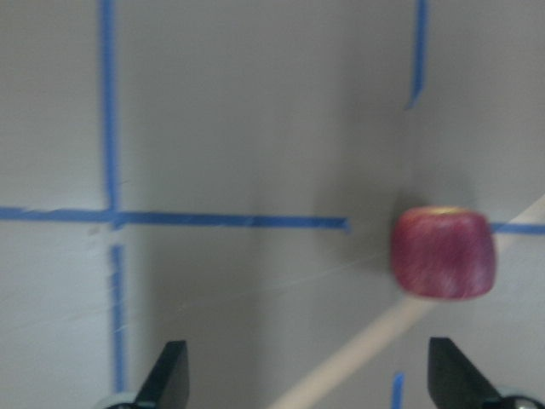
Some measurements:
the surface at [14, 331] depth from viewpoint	0.303 metres
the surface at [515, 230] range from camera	0.355 metres
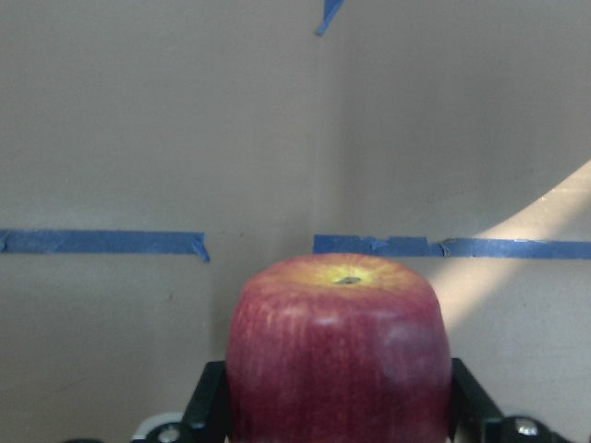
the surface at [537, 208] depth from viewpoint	0.229 metres
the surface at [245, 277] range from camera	0.198 metres
